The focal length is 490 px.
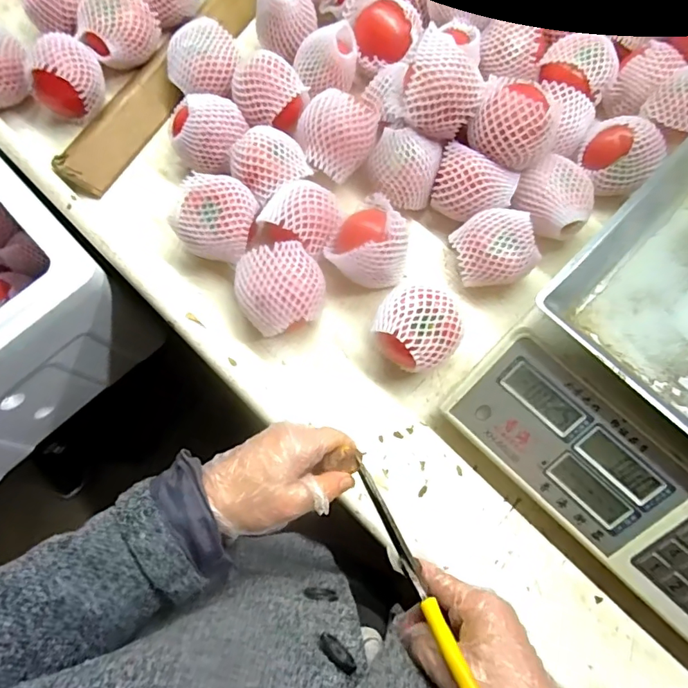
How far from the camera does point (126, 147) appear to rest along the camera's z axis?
1.887 ft

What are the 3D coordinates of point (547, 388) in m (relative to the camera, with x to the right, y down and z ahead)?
(0.180, 0.040, 0.432)

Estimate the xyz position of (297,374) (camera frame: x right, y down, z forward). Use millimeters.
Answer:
(-49, 32, 516)

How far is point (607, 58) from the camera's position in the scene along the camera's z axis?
0.541 metres

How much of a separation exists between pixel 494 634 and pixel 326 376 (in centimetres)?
28.2

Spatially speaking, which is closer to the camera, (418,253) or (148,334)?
(418,253)

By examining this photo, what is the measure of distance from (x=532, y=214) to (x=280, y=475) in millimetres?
376

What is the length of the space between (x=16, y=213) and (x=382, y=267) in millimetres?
405

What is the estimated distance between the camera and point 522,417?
0.441m

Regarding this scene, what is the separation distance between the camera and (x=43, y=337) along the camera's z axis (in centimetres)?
53.4

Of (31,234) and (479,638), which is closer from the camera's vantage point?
(479,638)

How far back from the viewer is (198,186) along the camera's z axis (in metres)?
0.493

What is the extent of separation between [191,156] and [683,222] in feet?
1.601

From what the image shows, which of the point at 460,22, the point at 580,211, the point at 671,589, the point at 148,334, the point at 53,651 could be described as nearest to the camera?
the point at 53,651

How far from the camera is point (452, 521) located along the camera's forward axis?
471 mm

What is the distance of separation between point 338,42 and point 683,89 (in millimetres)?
364

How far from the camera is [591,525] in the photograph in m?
0.431

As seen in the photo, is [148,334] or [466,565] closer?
[466,565]

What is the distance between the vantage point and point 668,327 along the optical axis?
405mm

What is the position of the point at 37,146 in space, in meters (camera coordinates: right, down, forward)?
(-0.369, -0.238, 0.586)

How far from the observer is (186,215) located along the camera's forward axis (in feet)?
1.623

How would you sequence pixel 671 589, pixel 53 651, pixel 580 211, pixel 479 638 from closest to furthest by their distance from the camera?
pixel 53 651 < pixel 479 638 < pixel 671 589 < pixel 580 211

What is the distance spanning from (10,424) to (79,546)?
1.363 ft
